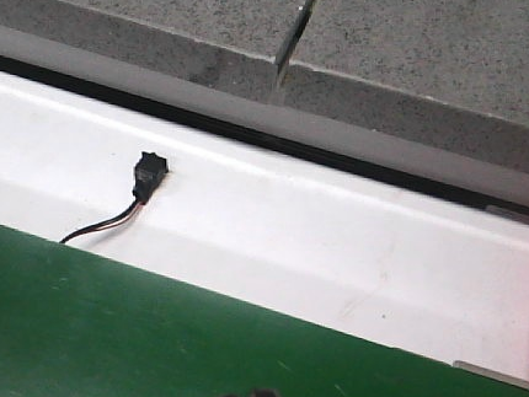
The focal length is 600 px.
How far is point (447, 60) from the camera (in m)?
0.41
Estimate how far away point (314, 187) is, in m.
0.46
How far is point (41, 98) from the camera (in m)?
0.50
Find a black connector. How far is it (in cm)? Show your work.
Pixel: (151, 170)
Edge pixels: (135, 197), (158, 156)
Span in pixels = √((158 − 135)² + (197 − 156)²) = 47 px
Real span ≈ 3.6 cm
Distance from the camera = focal length × real span / span in pixels = 600 × 3.6 / 47 = 46.0 cm
